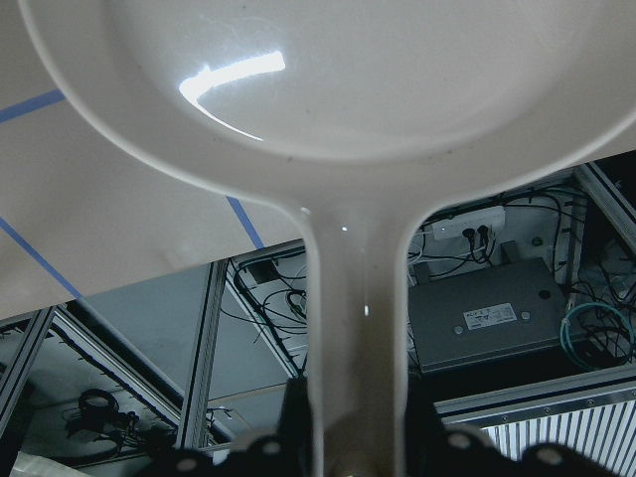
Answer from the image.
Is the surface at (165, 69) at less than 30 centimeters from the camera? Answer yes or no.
Yes
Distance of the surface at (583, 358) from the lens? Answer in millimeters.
1185 millimeters
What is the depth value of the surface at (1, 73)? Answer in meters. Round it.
0.37 meters
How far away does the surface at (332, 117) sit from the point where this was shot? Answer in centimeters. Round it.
20 centimeters
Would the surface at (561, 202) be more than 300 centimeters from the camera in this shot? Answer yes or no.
No
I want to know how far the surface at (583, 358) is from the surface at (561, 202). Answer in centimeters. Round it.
45 centimeters
